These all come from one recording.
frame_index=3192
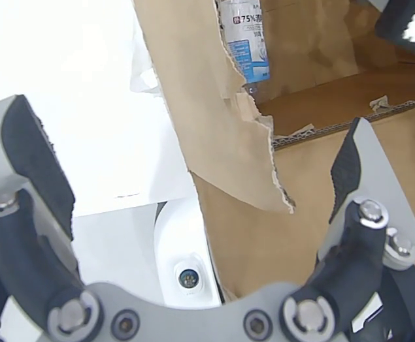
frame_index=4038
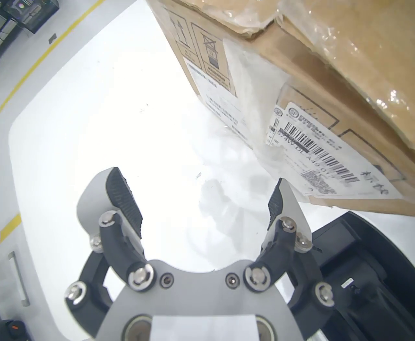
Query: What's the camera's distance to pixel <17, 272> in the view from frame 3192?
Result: Somewhere near 7.0 cm.
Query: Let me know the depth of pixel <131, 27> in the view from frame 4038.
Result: 32.5 cm.
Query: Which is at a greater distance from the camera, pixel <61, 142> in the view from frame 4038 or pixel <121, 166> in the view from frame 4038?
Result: Pixel <61, 142> in the view from frame 4038.
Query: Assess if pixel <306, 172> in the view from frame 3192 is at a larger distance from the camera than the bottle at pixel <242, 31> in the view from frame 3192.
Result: Nope
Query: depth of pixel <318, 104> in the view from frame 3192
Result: I'd say 32.8 cm.
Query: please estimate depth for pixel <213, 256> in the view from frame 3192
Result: Maybe 26.3 cm.
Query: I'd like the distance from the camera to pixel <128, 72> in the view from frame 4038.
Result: Approximately 31.0 cm.
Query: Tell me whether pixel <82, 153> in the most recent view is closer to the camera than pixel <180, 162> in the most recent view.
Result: Nope
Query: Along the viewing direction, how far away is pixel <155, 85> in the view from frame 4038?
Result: 28.9 cm or so.
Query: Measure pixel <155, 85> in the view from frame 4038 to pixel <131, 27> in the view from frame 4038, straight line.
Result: ~18.0 cm
